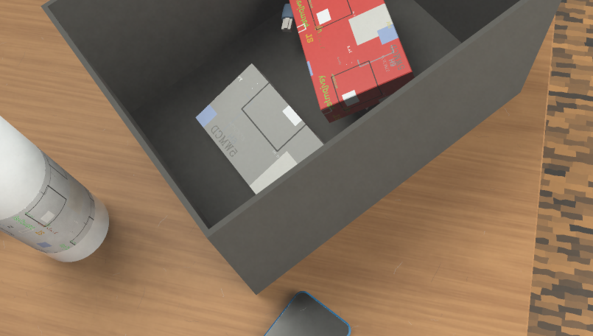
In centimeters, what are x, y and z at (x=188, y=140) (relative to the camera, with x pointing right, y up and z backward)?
(-13.5, 3.5, -75.1)

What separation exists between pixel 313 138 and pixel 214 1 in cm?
21.2

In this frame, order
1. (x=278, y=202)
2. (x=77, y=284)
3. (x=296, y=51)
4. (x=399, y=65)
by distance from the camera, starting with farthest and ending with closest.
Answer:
(x=296, y=51)
(x=77, y=284)
(x=399, y=65)
(x=278, y=202)

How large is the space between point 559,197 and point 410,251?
1055 mm

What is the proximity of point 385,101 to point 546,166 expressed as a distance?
1.25m

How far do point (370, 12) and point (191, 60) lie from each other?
0.818 ft

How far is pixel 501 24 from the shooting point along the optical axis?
1.709 ft

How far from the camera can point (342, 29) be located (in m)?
0.66

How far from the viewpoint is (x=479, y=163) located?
69.8 centimetres

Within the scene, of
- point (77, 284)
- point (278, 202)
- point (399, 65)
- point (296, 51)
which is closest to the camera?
point (278, 202)

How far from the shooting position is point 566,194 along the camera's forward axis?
61.48 inches

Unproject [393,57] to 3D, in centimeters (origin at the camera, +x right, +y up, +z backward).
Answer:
(10.1, 11.5, -61.9)

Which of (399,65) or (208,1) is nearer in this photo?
(399,65)

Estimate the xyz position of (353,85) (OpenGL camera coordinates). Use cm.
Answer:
(6.0, 8.6, -62.3)

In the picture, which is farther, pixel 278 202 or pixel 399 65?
pixel 399 65

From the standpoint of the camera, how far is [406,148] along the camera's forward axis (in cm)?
61.4

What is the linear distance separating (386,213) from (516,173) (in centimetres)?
15.7

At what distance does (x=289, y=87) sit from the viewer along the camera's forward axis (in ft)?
2.51

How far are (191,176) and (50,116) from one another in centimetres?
22.3

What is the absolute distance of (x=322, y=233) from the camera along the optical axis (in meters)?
0.65

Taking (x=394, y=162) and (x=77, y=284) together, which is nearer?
(x=394, y=162)

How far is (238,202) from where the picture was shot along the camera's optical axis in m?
0.71

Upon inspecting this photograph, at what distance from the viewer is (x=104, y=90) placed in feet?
1.75
